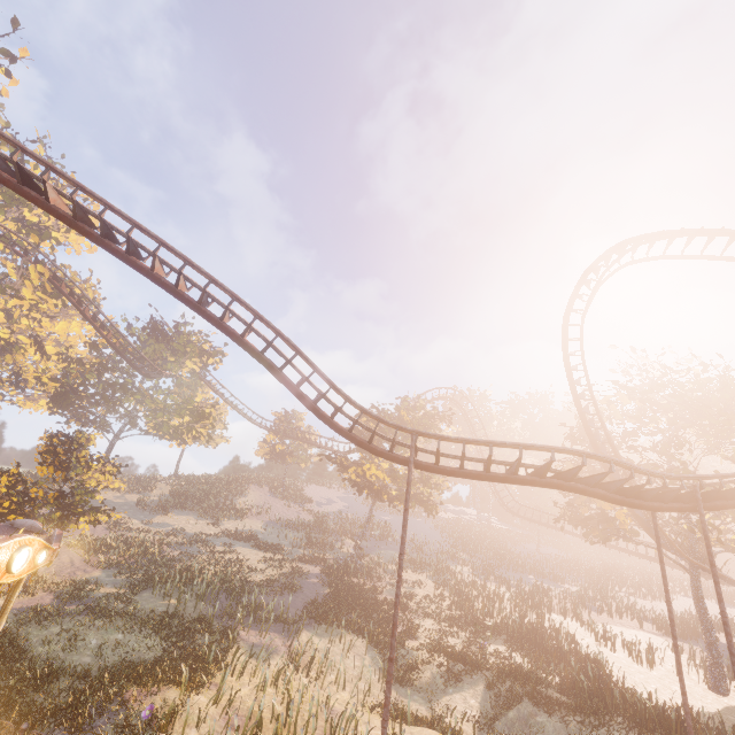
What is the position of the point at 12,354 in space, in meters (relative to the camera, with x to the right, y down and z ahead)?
(-35.54, -1.32, 36.75)

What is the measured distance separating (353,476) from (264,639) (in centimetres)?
1553

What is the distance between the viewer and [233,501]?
4384cm

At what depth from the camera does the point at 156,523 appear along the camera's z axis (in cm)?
3425

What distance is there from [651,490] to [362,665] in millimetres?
15058

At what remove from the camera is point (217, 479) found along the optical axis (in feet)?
172

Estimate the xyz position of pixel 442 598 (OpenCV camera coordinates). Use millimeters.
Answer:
(5786, 17799, 28266)

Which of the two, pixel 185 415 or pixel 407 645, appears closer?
pixel 407 645

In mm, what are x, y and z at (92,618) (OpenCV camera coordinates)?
(-11472, 10466, 15328)

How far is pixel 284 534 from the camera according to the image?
38031 mm

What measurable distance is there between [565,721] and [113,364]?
43563mm

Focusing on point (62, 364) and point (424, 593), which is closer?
point (424, 593)

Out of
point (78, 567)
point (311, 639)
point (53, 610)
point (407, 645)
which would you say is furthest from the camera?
point (78, 567)

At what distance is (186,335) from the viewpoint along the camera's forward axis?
120ft

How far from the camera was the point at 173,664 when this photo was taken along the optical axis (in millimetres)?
14266

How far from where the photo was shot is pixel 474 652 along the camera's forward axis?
20.6 meters

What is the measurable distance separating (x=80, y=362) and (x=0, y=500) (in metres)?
22.9

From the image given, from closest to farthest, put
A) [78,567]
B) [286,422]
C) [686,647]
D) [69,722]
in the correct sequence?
[69,722] < [78,567] < [686,647] < [286,422]

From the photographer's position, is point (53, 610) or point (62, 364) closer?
point (53, 610)

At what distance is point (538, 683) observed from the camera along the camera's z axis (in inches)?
644

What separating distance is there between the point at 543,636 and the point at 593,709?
962cm

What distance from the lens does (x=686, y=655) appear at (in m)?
25.0

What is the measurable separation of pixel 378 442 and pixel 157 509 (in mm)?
23361
